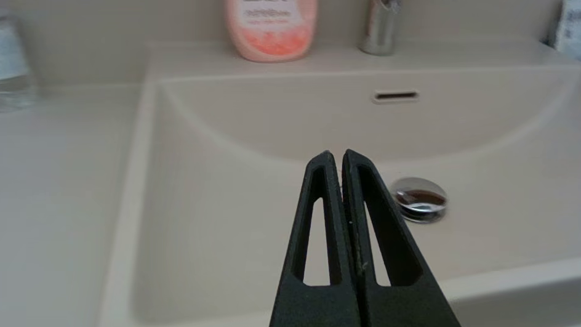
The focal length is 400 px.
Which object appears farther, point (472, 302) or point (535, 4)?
point (535, 4)

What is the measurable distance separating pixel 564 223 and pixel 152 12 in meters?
0.55

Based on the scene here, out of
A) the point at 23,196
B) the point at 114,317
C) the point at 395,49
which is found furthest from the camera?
the point at 395,49

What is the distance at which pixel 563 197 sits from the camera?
45.9cm

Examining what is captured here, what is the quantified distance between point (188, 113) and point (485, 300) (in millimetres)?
353

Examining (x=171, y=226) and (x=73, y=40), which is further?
(x=73, y=40)

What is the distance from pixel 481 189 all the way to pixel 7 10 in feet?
1.99

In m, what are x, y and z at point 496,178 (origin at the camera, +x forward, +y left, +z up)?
(0.503, -0.266, -0.019)

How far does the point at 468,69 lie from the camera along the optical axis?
1.712 feet

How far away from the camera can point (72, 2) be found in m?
0.49

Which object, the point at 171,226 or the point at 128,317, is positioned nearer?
the point at 128,317

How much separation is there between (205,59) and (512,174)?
0.42 metres

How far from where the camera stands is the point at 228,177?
0.44 meters

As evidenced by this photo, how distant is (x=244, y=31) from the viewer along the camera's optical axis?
1.562 feet

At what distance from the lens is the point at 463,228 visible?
42.9 centimetres

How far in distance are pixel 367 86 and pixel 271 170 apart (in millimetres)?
159

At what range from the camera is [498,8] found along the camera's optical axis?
601 mm

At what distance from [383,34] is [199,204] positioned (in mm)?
335

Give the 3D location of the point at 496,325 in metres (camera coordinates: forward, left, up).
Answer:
(0.257, -0.139, -0.109)

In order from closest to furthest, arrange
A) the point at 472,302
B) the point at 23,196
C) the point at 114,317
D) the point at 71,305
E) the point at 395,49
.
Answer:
1. the point at 114,317
2. the point at 472,302
3. the point at 71,305
4. the point at 23,196
5. the point at 395,49

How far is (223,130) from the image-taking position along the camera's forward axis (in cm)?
47.6

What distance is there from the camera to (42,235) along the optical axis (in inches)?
12.81

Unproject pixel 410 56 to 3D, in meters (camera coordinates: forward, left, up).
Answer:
(0.543, -0.164, 0.144)
